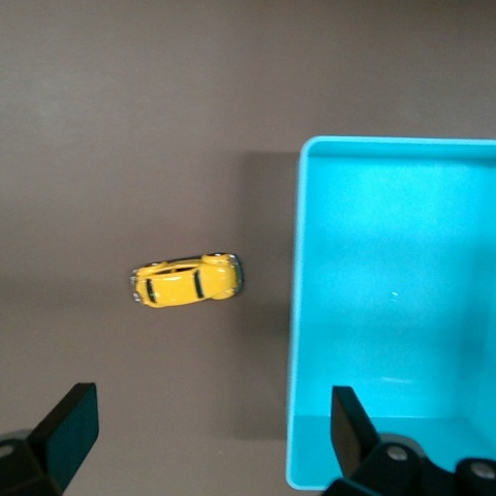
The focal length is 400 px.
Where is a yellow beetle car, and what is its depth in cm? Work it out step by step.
Pixel: (187, 282)
Endpoints: (133, 288), (241, 273)
Size in pixels = √((241 − 133)² + (288 − 273)²) = 109 px
True size ≈ 11.2 cm
Depth = focal length × true size / size in pixels = 400 × 11.2 / 109 = 41.1 cm
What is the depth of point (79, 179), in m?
0.406
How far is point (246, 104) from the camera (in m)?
0.390
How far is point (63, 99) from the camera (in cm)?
39.0
